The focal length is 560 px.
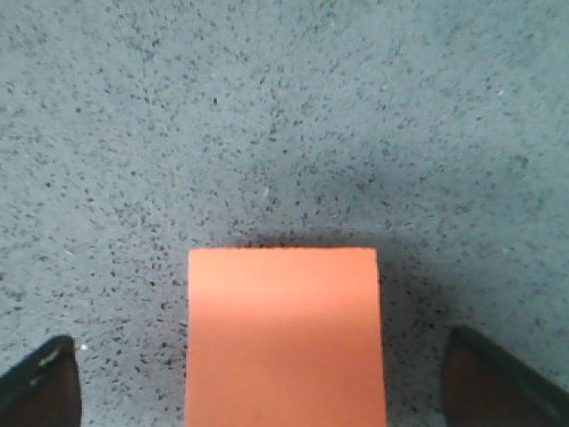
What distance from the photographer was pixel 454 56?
10.74 inches

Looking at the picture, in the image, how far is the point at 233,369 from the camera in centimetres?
16.4

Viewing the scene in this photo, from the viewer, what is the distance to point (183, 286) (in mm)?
229

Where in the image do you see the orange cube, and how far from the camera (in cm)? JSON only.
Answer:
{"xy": [286, 353], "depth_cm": 16.7}

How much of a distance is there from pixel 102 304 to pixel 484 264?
6.38 inches

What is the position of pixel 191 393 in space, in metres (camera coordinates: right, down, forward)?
(-0.027, 0.052, 0.161)

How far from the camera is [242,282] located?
172 millimetres

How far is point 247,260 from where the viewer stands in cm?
17.4

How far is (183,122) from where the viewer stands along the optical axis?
24.8 cm

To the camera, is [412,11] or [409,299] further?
[412,11]

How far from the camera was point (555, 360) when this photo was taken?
239 mm

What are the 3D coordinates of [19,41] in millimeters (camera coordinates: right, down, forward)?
(-119, -77, 250)

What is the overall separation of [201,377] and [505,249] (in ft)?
0.499

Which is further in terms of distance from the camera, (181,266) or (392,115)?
(392,115)

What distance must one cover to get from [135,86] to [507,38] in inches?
7.04

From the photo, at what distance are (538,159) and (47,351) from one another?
232mm

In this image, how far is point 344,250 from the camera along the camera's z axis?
7.06 inches

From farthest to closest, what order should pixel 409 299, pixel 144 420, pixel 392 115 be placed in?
pixel 392 115, pixel 409 299, pixel 144 420
